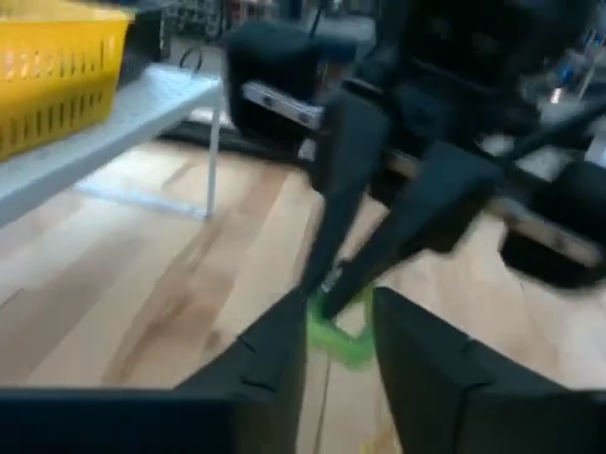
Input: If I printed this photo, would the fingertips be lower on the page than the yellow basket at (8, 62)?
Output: Yes.
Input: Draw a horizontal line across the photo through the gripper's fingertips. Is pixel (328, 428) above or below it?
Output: Pixel (328, 428) appears below the gripper's fingertips in the photo.
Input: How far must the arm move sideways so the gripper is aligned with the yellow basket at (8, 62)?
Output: Centering the tool tip on the yellow basket calls for a sideways translation of 125 mm to the left.
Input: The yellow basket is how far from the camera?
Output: The camera depth at the yellow basket is 156 mm.
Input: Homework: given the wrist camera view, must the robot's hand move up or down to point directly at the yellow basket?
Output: To point straight at the yellow basket, the robot's hand shifts in its camera picture up.
